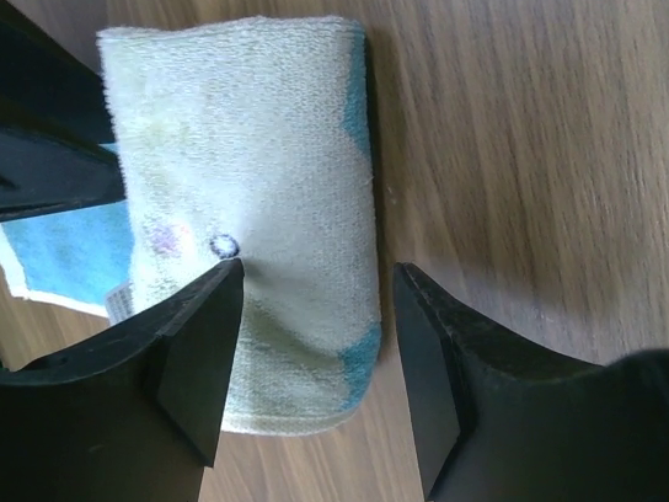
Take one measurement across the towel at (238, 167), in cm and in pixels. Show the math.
Real size ≈ 13.1 cm
Edge pixels: (230, 23), (254, 432)
Size in pixels = sqrt((254 - 230)^2 + (432 - 23)^2) = 410 px
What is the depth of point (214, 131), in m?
0.141
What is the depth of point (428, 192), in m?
0.151
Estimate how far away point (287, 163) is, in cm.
14.0
